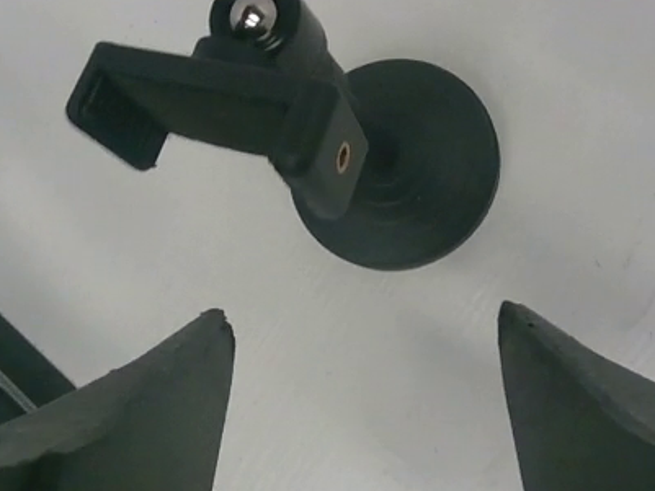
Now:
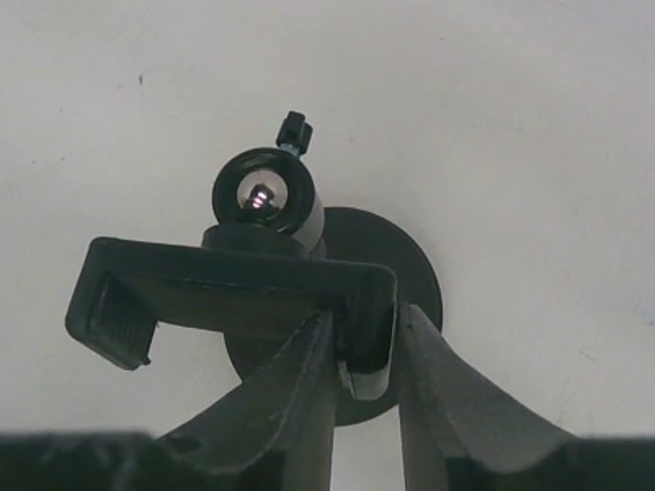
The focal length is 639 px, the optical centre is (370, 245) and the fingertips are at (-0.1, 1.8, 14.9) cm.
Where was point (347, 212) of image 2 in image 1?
[408, 64]
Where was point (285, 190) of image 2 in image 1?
[274, 11]
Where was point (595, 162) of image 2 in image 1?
out of view
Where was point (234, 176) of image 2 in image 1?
out of view
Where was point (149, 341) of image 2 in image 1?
[159, 150]
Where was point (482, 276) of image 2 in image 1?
[545, 124]
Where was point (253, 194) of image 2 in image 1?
[245, 15]
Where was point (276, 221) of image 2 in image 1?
[265, 41]
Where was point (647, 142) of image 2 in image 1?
out of view
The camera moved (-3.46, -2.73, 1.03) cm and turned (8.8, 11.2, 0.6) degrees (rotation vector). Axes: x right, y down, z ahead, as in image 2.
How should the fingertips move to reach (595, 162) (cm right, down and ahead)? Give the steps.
Match in image 1: out of view, so can't triangulate
Estimated depth ≈ 34.9 cm
Right of the camera = (x - centre x) × depth / focal length = (595 - 370) × 34.9 / 639 = 12.3 cm
Down from the camera = (y - centre y) × depth / focal length = (162 - 245) × 34.9 / 639 = -4.5 cm
From the fingertips = (right, down, depth) - fingertips = (12.3, -4.5, 34.9) - (-0.1, 1.8, 14.9) = (12.4, -6.3, 20.0) cm
Is that point where the fingertips would close? no
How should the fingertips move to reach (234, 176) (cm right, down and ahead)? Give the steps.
Match in image 1: out of view, so can't triangulate
Estimated depth ≈ 16.7 cm
Right of the camera = (x - centre x) × depth / focal length = (234 - 370) × 16.7 / 639 = -3.6 cm
Down from the camera = (y - centre y) × depth / focal length = (176 - 245) × 16.7 / 639 = -1.8 cm
From the fingertips = (right, down, depth) - fingertips = (-3.6, -1.8, 16.7) - (-0.1, 1.8, 14.9) = (-3.5, -3.6, 1.8) cm
Is that point where the fingertips would close? no
